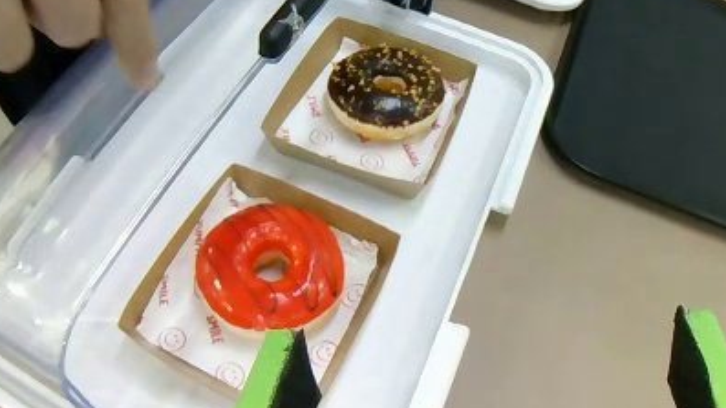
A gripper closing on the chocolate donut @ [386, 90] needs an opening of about 91 millimetres.
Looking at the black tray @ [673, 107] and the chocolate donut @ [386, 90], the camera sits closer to the chocolate donut.
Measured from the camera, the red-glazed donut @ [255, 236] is 403 millimetres away.
